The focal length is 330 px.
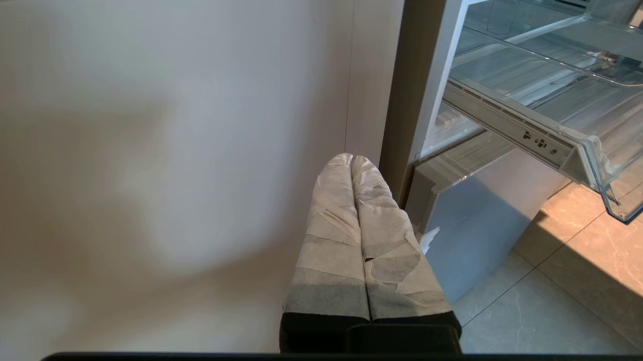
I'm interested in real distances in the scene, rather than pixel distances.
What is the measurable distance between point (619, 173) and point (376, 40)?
33.1cm

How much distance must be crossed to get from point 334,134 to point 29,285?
0.318m

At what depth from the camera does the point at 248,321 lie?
52.8cm

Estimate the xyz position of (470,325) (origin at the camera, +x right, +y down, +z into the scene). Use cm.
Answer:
(49.5, 46.8, 108.2)

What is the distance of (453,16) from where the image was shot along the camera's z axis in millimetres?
358

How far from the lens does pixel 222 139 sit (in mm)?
300

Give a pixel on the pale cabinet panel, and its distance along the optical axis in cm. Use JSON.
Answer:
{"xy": [150, 150], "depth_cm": 26.7}

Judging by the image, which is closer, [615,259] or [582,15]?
[582,15]

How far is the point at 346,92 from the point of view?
35.8cm

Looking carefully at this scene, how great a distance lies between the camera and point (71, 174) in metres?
0.241

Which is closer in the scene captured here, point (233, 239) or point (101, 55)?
point (101, 55)

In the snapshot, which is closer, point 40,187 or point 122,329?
point 40,187

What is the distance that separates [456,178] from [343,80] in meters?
0.243

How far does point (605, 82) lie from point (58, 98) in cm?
89.3

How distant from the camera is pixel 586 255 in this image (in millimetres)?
1282

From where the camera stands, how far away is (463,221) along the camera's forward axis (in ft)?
1.961

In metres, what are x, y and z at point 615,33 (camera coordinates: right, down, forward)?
(0.583, -0.304, 0.642)

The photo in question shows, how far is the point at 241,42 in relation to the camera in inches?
10.21
